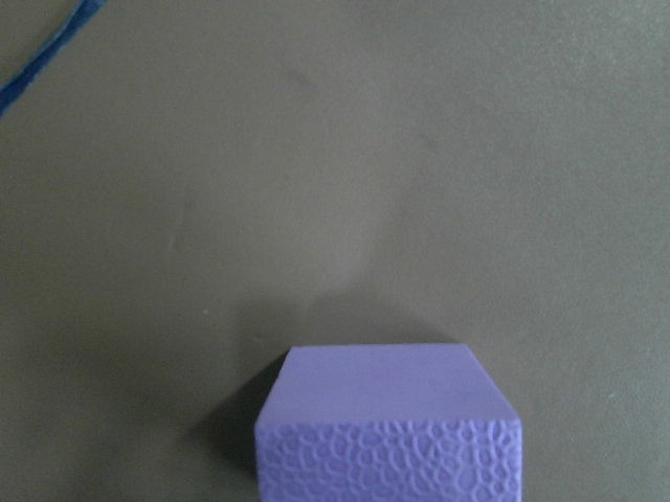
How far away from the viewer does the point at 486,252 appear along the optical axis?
0.546 feet

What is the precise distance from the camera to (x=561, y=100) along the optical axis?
0.160 meters

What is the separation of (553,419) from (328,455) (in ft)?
0.327

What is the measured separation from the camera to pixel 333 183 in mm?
167

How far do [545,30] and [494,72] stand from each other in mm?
21

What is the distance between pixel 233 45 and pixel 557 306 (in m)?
0.142

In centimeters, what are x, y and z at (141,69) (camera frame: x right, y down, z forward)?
(-6.7, -6.2, 16.6)

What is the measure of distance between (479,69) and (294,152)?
0.068m

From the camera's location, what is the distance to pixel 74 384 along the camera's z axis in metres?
0.179

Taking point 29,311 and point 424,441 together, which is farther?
point 29,311

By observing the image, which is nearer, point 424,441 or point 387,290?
point 424,441

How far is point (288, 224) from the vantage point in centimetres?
16.9

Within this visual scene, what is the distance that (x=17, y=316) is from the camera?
0.582 feet

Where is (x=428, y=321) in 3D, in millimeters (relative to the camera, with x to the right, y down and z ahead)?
(32, 25, 170)

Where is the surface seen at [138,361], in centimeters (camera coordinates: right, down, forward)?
(-7.2, 4.1, 17.7)

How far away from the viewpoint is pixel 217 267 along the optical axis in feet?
0.563

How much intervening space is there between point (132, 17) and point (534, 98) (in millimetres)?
139

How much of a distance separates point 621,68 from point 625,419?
120 millimetres

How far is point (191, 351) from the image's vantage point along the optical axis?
175 millimetres

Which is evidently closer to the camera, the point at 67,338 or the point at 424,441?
the point at 424,441

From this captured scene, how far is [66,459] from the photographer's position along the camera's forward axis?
0.597 ft
